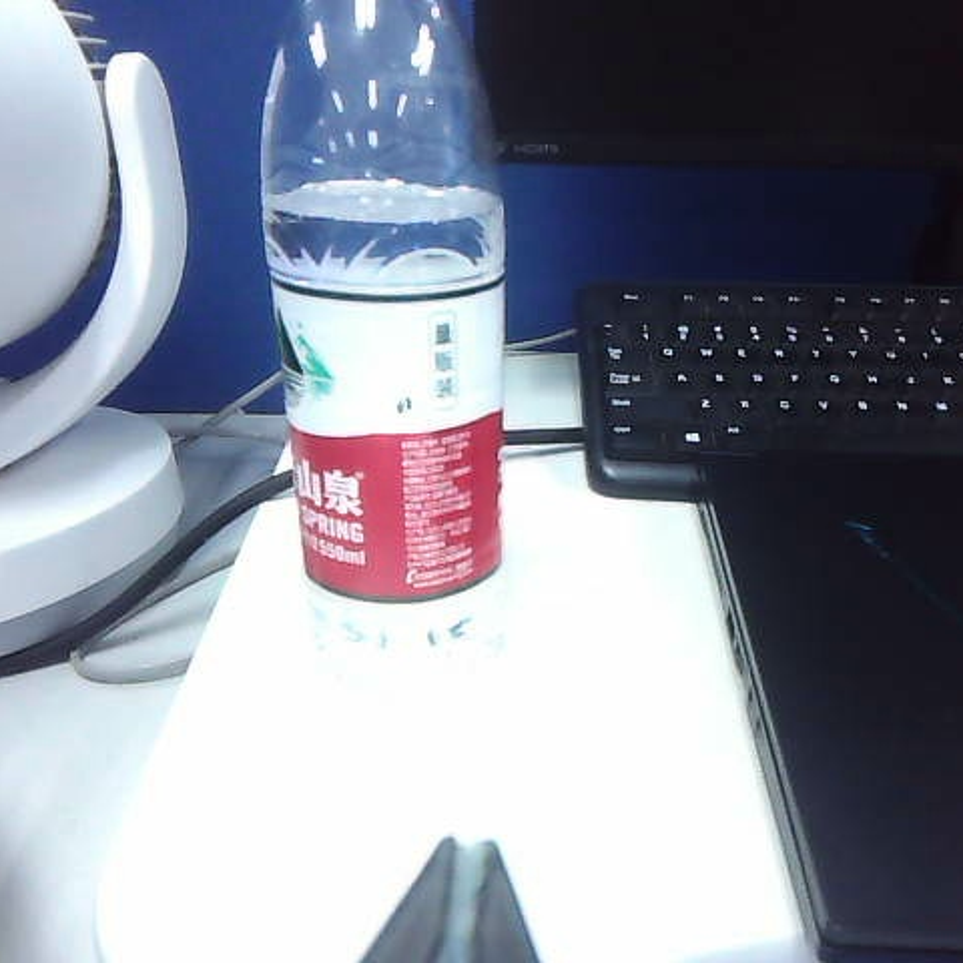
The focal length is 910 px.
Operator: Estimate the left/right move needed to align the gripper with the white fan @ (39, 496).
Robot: Left by 0.216 meters.
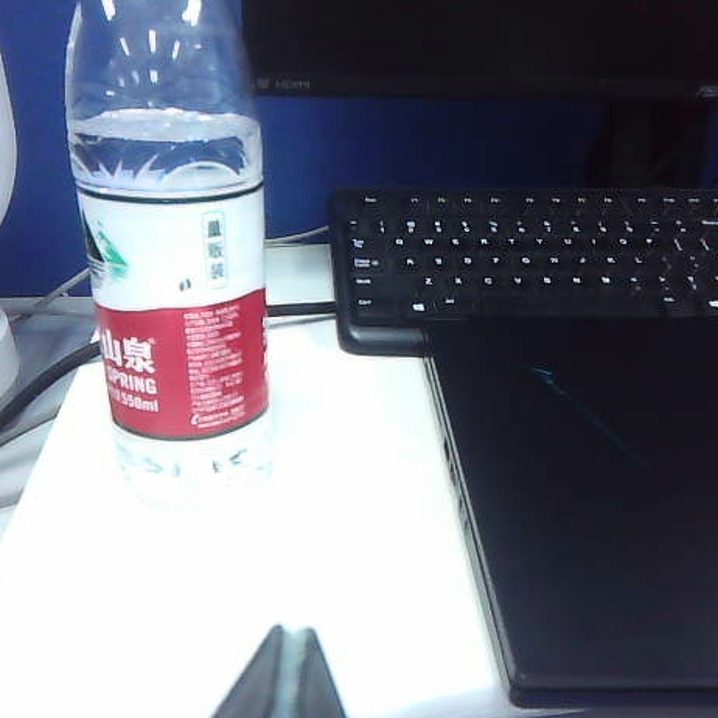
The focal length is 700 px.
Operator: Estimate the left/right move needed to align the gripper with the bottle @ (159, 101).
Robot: Left by 0.055 meters.
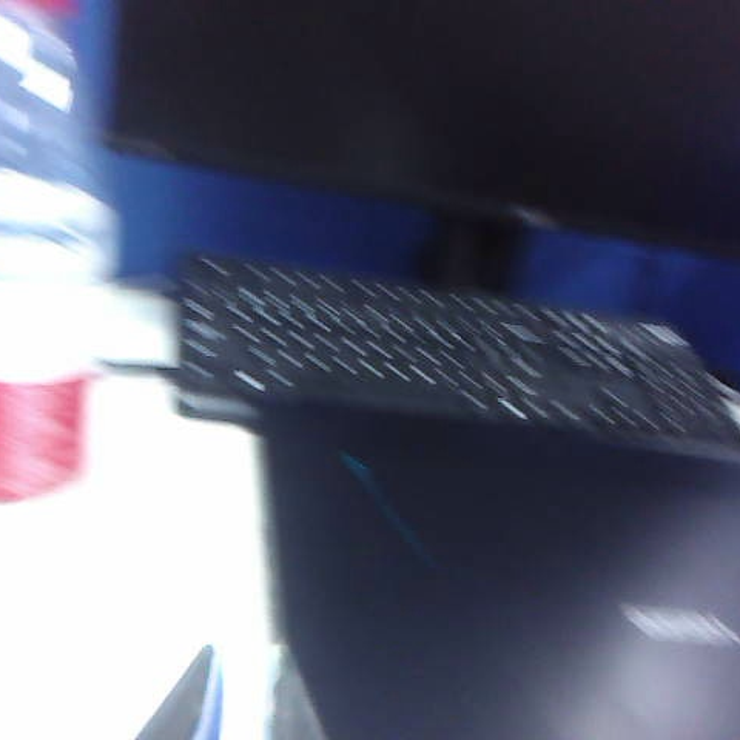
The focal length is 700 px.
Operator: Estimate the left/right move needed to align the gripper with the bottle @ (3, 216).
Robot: Left by 0.092 meters.
